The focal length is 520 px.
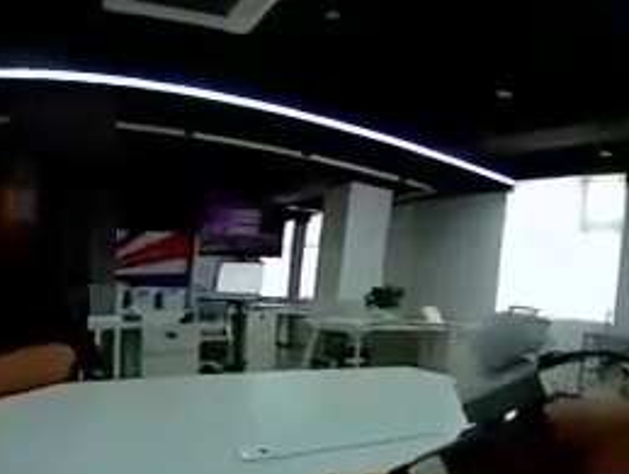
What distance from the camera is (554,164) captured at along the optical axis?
5329 millimetres

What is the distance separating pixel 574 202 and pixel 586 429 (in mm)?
5548

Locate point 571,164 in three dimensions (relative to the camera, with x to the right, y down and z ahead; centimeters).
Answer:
(273.5, -92.7, 517.0)

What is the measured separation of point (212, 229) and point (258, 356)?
218.0 centimetres

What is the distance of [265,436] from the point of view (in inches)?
25.23

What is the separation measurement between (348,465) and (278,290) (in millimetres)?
6451

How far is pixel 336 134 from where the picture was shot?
568.7 centimetres

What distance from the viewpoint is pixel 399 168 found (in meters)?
6.426

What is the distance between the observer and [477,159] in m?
5.471

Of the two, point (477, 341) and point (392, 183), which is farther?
point (392, 183)

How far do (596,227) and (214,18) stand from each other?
4265 millimetres

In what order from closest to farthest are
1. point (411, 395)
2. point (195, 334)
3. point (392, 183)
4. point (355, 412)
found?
point (355, 412), point (411, 395), point (195, 334), point (392, 183)

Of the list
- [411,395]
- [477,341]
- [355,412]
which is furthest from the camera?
[411,395]

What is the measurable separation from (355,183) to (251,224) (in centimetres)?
358.4

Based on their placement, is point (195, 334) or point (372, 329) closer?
point (195, 334)

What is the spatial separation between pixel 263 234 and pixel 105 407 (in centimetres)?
274.8

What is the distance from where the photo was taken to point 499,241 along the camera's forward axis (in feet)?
19.377

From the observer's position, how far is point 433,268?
6677 mm

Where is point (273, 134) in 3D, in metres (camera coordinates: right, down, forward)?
(-0.514, -1.157, 5.762)

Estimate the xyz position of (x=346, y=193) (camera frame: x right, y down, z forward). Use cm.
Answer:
(40.1, -58.2, 692.5)

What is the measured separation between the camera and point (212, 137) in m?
5.682

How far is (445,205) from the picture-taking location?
6.790m

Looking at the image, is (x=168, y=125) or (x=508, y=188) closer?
(x=168, y=125)
